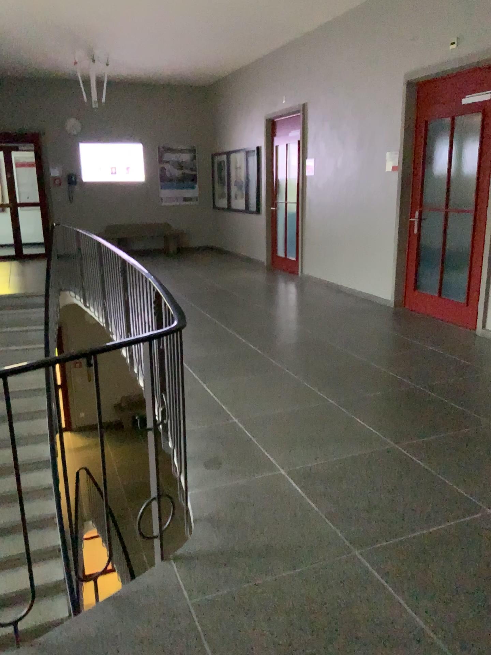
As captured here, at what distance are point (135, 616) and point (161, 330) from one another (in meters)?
0.99

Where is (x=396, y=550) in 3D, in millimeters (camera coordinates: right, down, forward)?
(600, 907, 2150)

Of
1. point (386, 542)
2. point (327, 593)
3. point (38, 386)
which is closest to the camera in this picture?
point (38, 386)

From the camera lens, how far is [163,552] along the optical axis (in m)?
2.13

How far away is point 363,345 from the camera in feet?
15.5

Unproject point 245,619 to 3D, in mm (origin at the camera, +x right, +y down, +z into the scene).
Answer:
(4, 1004, 1830)

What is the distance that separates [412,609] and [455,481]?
0.92 metres

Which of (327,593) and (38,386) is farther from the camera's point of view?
(327,593)

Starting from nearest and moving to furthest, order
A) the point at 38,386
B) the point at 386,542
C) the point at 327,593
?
the point at 38,386 → the point at 327,593 → the point at 386,542

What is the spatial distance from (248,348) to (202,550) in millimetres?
2672

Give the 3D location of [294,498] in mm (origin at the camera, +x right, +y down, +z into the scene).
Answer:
(230, 826, 2520)

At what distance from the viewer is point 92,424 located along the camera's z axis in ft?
5.92

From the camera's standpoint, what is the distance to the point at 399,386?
3.83 meters

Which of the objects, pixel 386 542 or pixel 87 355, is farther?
pixel 386 542

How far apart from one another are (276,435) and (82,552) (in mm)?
1497

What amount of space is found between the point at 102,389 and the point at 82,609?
76 cm

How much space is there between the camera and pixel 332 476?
2.70 metres

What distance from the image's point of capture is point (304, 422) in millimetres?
3316

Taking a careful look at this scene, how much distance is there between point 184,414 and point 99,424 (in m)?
1.50

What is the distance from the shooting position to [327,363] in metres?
4.32

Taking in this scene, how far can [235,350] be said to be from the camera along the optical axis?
471 centimetres

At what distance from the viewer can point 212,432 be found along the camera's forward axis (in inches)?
127
